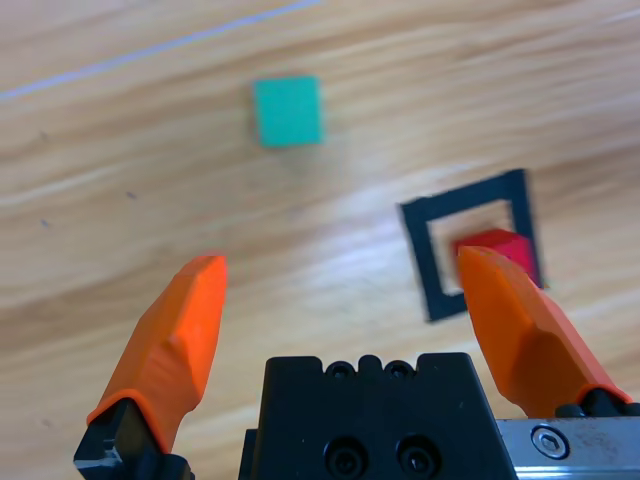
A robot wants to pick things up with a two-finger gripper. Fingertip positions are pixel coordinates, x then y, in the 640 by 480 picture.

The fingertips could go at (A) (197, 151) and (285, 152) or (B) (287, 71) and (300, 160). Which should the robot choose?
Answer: B

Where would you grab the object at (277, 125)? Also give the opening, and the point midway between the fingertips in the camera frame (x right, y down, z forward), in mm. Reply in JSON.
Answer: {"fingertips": [[244, 118], [333, 115]], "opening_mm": 62, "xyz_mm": [-21, -88, 273]}

